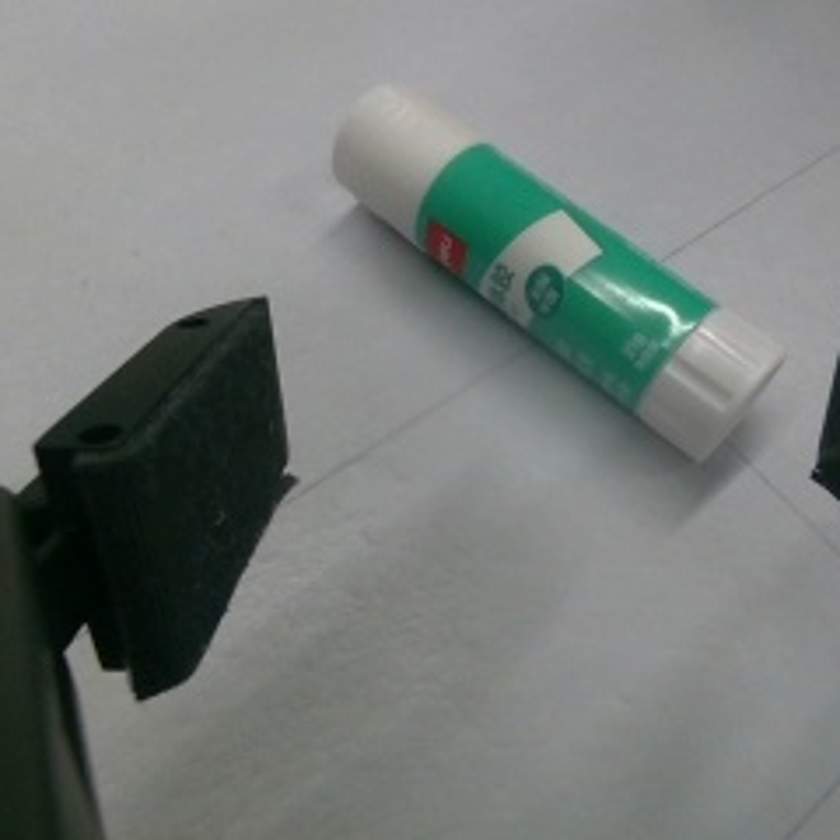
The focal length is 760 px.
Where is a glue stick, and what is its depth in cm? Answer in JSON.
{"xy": [631, 323], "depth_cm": 13.1}
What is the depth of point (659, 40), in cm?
20.0
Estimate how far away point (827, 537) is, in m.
0.138
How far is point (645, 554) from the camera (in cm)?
13.5
